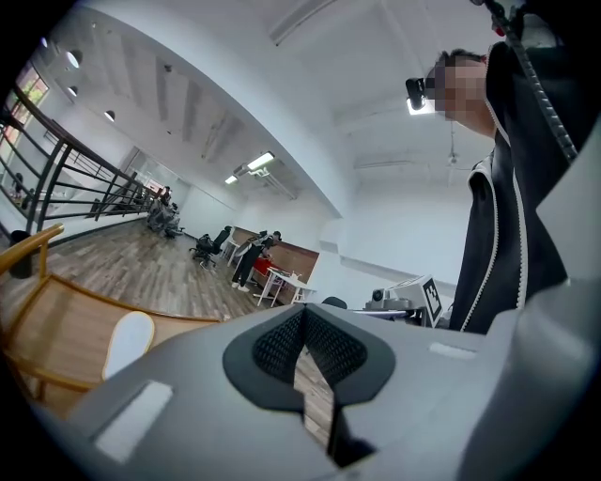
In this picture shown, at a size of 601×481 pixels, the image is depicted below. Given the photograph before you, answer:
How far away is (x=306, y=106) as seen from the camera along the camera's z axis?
1.58 metres

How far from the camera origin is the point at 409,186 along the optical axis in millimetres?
2103

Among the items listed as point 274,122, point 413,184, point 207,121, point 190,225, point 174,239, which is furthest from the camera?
point 190,225

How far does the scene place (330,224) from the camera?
8.884ft

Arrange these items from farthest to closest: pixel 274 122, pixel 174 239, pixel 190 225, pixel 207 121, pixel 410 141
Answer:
1. pixel 190 225
2. pixel 174 239
3. pixel 207 121
4. pixel 410 141
5. pixel 274 122

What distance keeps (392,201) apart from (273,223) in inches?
129.53

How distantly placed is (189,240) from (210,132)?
398.3 cm

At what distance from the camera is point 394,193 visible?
7.367ft

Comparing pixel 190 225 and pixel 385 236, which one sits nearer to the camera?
pixel 385 236

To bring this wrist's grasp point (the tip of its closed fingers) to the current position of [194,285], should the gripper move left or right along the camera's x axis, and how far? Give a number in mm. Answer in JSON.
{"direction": "left", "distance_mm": 1756}

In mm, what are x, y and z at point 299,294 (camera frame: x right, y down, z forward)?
(-56, 1003, 2325)

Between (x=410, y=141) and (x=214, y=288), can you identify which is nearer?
(x=410, y=141)

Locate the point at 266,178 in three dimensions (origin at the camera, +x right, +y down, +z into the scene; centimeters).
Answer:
(-104.0, -165.1, 385.7)

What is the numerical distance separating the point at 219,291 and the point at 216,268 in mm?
1439

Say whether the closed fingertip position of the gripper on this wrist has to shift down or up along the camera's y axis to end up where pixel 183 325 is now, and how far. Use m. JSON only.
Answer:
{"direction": "down", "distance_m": 0.258}

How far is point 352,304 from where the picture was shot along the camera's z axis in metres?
2.06

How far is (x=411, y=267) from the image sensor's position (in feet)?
5.55

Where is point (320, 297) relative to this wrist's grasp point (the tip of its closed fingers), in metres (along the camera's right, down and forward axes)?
(0.311, 1.013, 2.229)

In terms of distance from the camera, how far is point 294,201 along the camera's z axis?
416.5 centimetres

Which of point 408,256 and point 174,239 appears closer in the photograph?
point 408,256

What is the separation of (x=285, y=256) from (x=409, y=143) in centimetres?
348.6

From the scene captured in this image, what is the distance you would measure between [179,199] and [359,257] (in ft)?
22.39

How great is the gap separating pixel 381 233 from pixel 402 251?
0.44 m

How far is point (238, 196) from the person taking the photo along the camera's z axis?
6.05 meters

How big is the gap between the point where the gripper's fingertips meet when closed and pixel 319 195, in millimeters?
2203

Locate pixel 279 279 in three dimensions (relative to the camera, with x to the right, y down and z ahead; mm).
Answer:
(-478, 903, 2855)

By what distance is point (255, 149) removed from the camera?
11.693ft
